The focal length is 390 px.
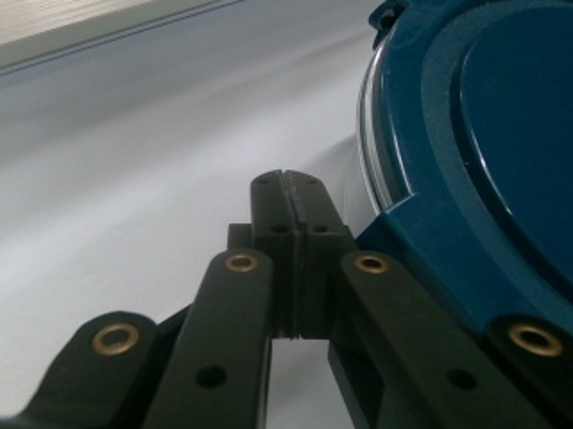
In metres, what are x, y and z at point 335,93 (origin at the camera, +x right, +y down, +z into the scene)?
(0.023, -0.057, 0.186)

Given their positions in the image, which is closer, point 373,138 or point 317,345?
point 373,138

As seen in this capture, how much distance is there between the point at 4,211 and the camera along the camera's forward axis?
0.416 feet

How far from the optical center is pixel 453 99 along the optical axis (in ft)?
0.34

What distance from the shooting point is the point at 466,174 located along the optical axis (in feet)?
0.31

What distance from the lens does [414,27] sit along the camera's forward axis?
0.12m

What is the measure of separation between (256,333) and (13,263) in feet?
0.34

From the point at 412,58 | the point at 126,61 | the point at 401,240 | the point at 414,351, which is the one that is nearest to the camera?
the point at 414,351

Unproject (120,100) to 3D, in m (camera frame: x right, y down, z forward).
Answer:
(-0.069, -0.048, 0.157)

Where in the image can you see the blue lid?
(523,134)

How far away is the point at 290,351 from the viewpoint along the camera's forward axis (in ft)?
0.42

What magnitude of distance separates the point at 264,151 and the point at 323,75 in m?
0.06

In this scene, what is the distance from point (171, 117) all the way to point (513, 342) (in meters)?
0.14

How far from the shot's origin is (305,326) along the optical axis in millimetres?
88

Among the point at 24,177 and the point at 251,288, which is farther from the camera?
the point at 24,177

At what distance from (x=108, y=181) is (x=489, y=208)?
0.12m

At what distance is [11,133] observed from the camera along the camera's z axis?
0.460 feet

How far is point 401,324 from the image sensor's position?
63mm
